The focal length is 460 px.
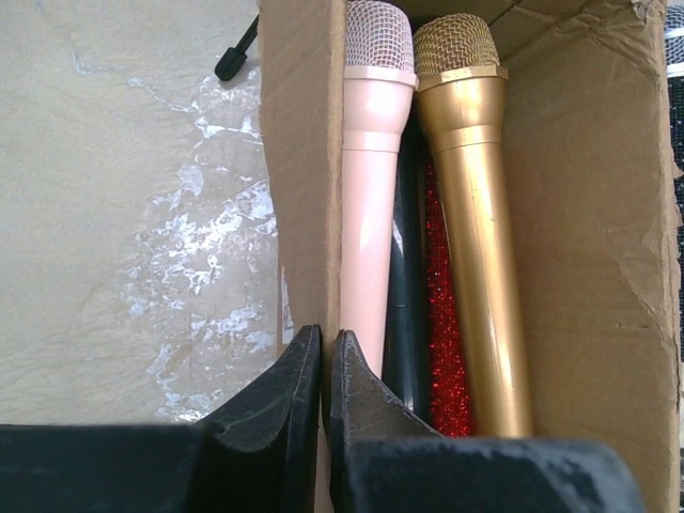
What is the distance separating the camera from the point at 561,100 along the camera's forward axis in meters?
0.235

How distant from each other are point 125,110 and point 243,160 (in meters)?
0.081

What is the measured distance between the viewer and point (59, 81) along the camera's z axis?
29.6cm

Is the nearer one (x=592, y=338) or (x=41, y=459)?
(x=41, y=459)

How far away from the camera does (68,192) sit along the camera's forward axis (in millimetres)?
296

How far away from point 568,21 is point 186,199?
24.0cm

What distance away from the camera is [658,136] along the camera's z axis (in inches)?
7.58

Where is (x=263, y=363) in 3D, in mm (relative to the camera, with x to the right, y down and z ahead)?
(-52, 71, 304)

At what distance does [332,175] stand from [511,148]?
0.164m

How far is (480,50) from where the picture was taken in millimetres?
218

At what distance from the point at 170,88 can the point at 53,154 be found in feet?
0.277

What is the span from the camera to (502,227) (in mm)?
233

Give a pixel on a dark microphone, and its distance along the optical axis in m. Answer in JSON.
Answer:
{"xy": [407, 321], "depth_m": 0.245}

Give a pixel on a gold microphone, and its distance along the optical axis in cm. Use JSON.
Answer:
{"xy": [471, 214], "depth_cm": 23.2}

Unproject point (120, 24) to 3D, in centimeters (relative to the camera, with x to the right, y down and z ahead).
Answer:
(-14.3, -15.0, 30.0)

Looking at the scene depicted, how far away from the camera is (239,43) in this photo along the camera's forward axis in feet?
0.949

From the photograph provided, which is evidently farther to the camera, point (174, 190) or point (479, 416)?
point (174, 190)

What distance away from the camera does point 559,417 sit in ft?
0.762

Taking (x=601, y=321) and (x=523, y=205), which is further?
(x=523, y=205)

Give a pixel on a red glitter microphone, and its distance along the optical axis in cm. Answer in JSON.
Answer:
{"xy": [441, 321], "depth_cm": 25.0}

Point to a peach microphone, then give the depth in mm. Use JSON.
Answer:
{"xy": [370, 160], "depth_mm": 210}
